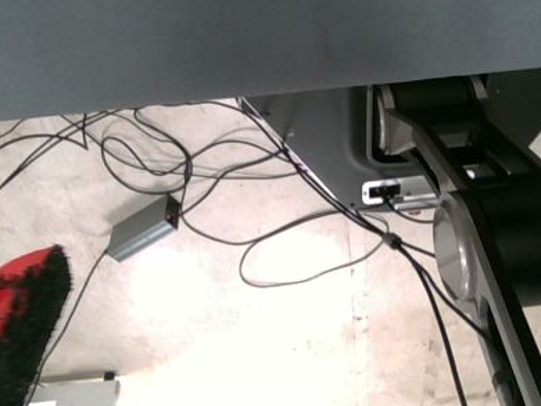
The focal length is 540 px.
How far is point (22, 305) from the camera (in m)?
0.079
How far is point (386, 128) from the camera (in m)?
0.864
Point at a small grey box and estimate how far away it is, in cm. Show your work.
Position in the image: (151, 222)
Edge pixels: (107, 248), (179, 207)
Apparent size = sqrt((179 - 107)^2 + (248 - 207)^2) = 83 px
Actual size: about 22.5 cm
Depth = focal length * actual size / apparent size = 540 * 22.5 / 83 = 146.4 cm
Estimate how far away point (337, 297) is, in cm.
167.8
